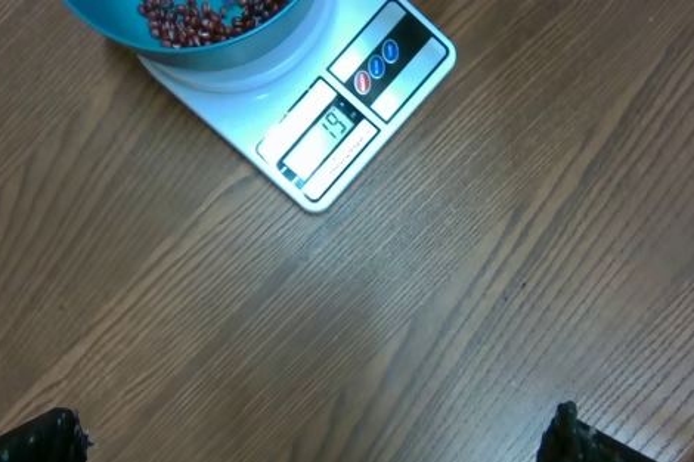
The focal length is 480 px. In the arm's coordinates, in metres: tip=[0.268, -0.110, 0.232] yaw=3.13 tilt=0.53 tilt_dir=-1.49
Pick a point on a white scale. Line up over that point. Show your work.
White scale: at (346, 126)
Going straight down, the gripper lands at: (334, 340)
Offset right in the picture ≈ 0.007 m
Offset up in the picture ≈ 0.146 m
Picture right, in the arm's axes = (cos(yaw), sin(yaw)) = (cos(3.13), sin(3.13)) = (-1.000, 0.012)
Picture up, in the arm's axes = (-sin(yaw), cos(yaw)) = (-0.012, -1.000)
Move = offset right · picture right + offset up · picture up = 0.007 · (-1.000, 0.012) + 0.146 · (-0.012, -1.000) = (-0.009, -0.146) m
Goal = tip + move = (0.268, -0.110) + (-0.009, -0.146) = (0.259, -0.256) m
Distance to move = √((-0.009)² + (-0.146)²) = 0.146 m
Lined up already (within 0.02 m)? 0.146 ≥ 0.02, so no
